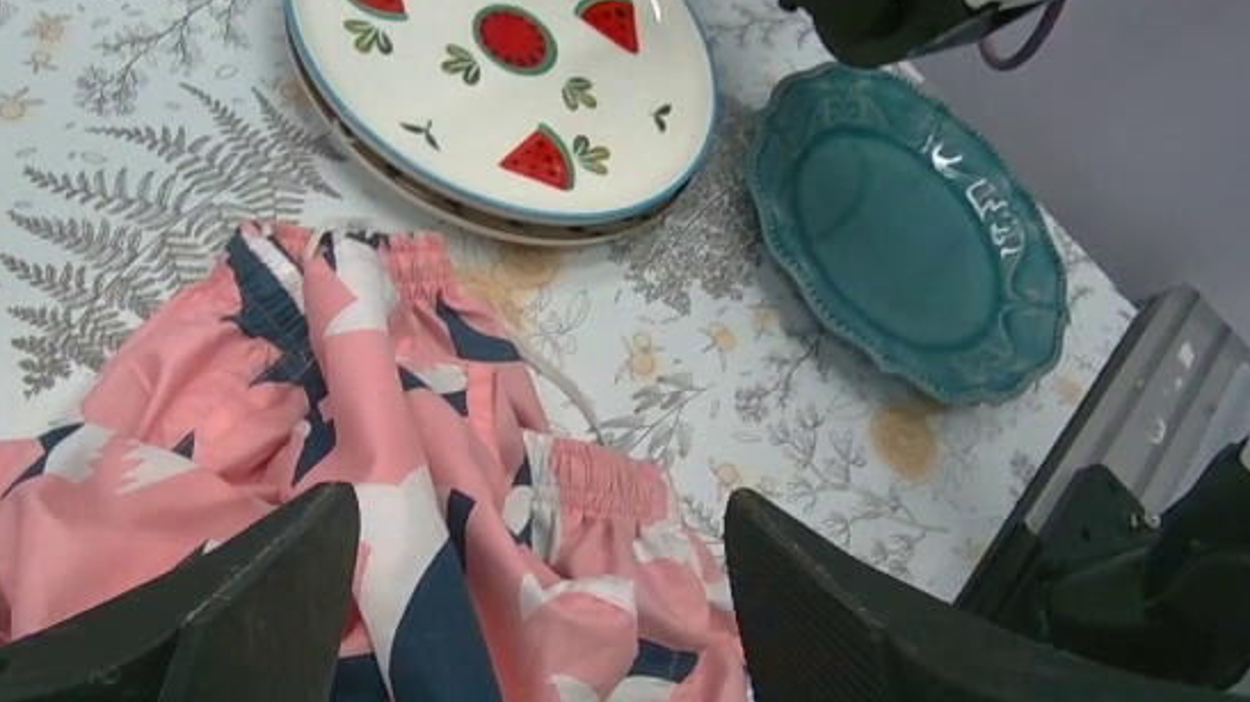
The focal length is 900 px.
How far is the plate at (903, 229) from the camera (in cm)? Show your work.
Physical size ≈ 19.9 cm
Edge pixels: (783, 80), (1027, 386)
Size in the image = √((1027 - 783)² + (386 - 80)²) = 391 px
Distance from the camera = focal length · physical size / size in the image = 900 · 19.9 / 391 = 45.8 cm
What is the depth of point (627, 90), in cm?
43.1
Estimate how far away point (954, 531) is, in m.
0.423
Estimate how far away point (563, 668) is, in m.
0.228
